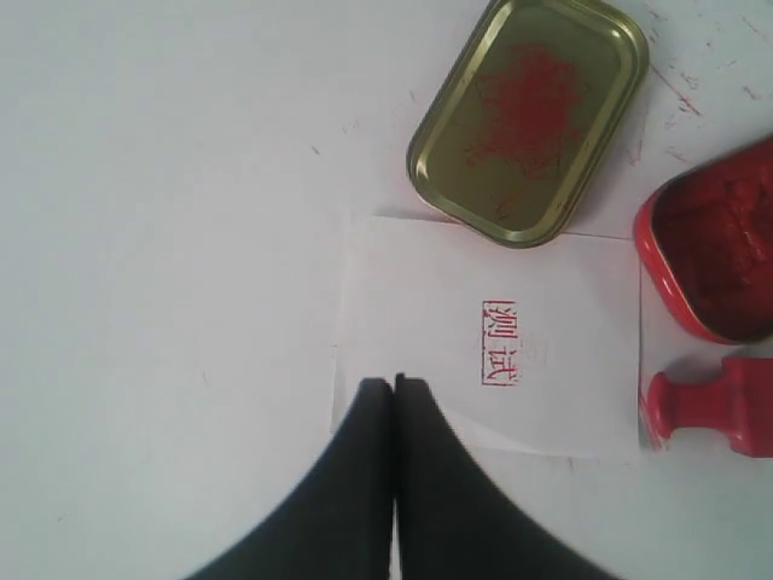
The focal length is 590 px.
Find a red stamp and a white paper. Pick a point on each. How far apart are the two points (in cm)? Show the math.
Red stamp: pixel (500, 371), depth ≈ 28.2 cm
White paper: pixel (419, 280), depth ≈ 29.0 cm
Difference across the image ≈ 5.7 cm
Depth difference = 29.0 - 28.2 = 0.8 cm
Total distance = sqrt(difference across the image^2 + depth difference^2) = sqrt(5.7^2 + 0.8^2) = 5.8 cm
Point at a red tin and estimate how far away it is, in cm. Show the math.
Position in the image: (704, 228)
Edges: (703, 166), (703, 337)
Span in the image = 337 - 166 = 171 px
True span ≈ 8.2 cm
Depth = focal length * true span / span in the image = 590 * 8.2 / 171 = 28.3 cm
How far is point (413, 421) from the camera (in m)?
0.10
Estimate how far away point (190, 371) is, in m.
0.28
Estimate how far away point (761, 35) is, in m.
0.31
